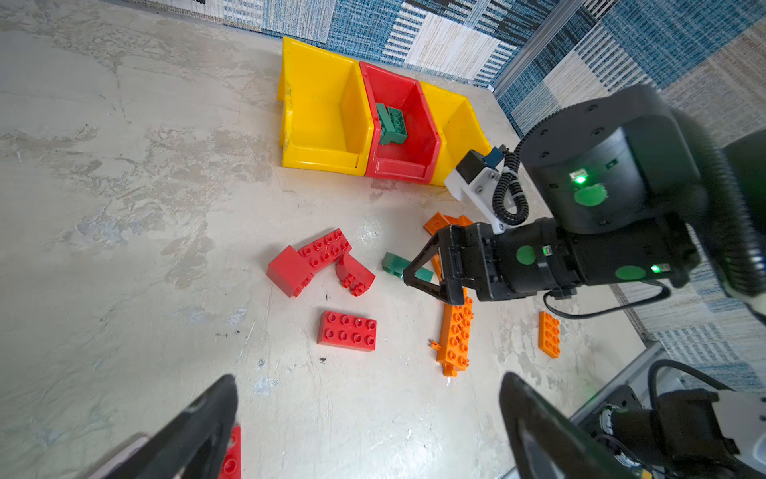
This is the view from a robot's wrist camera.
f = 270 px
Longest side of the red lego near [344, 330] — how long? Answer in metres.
0.064 metres, roughly.

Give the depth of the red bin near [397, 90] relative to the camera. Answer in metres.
Roughly 0.490 metres.

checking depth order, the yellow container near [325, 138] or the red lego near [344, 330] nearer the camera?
I'd say the red lego.

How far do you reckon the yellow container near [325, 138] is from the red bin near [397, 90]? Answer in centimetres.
About 16.6 centimetres.

